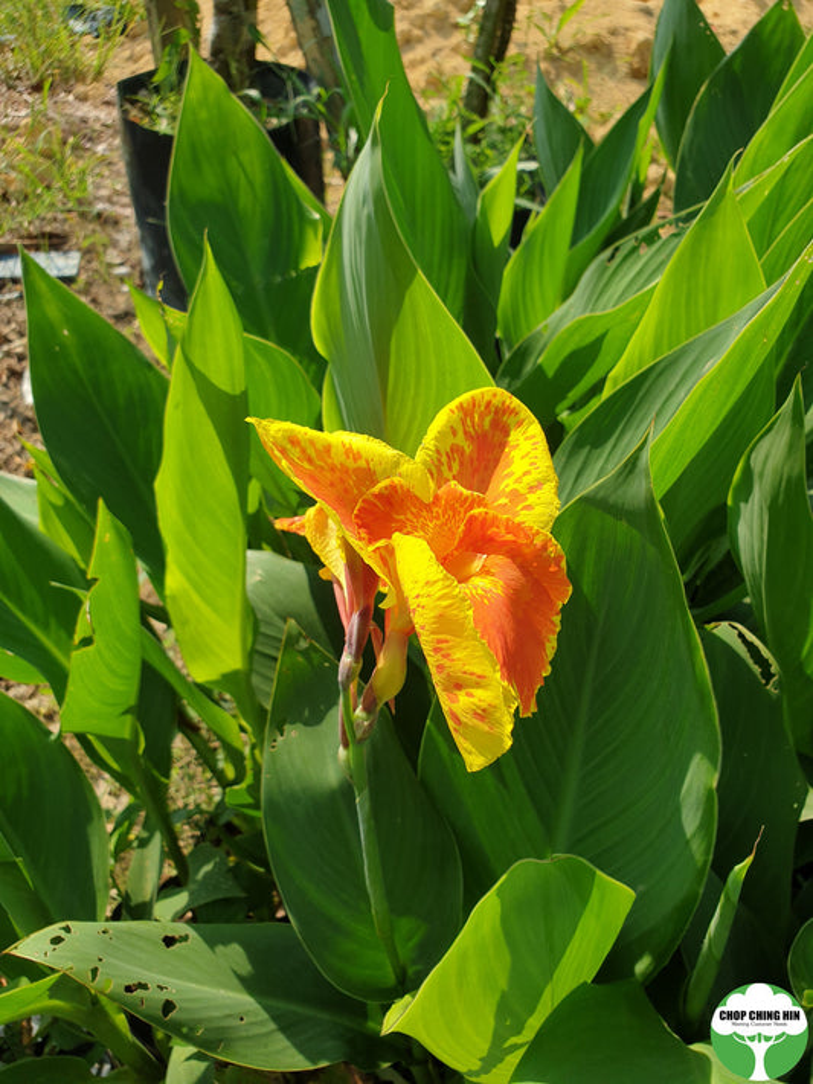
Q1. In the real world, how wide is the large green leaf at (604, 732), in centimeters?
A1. About 13.1 cm.

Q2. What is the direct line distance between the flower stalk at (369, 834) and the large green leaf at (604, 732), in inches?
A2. About 5.3 in.

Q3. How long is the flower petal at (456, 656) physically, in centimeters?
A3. About 8.4 cm.

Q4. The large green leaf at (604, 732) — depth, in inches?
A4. About 28.4 in.

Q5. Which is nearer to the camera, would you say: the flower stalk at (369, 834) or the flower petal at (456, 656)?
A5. The flower petal.

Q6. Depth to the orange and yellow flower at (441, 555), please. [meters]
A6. About 0.575 m.

